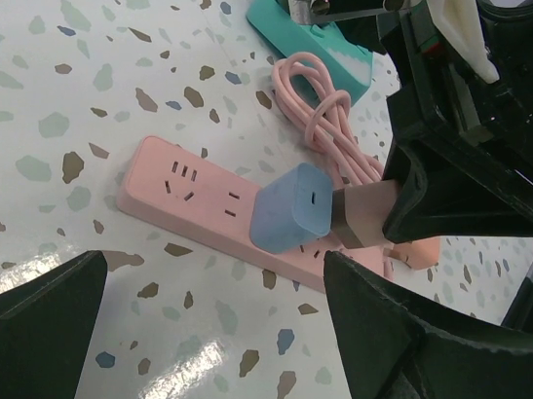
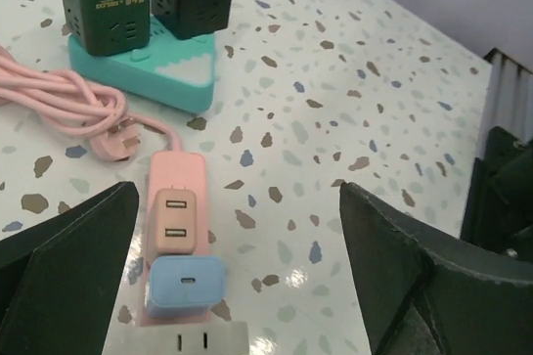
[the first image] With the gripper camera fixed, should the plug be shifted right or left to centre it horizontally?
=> Left.
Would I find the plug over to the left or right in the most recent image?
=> Left.
